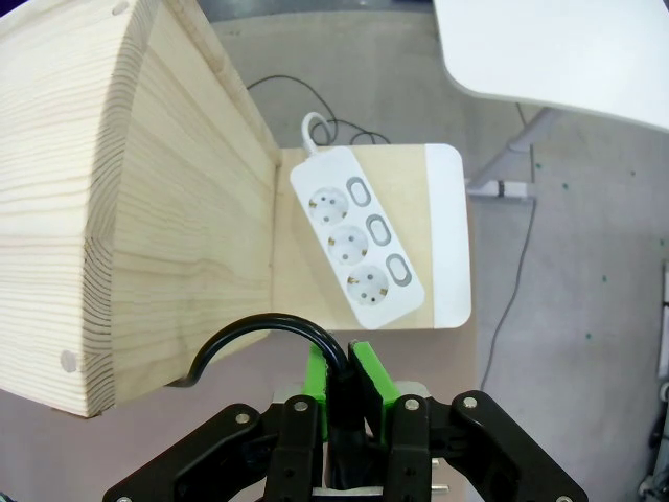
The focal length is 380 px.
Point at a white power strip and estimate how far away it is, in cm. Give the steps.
Location: (372, 267)
Edges: (316, 154), (397, 318)
Span in pixels = √((397 - 316)² + (318 - 154)²) = 183 px
Actual span ≈ 17.3 cm
Distance = focal length · actual span / span in pixels = 380 · 17.3 / 183 = 35.9 cm
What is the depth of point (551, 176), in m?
1.301
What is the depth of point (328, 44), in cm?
137.6
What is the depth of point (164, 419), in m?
0.435
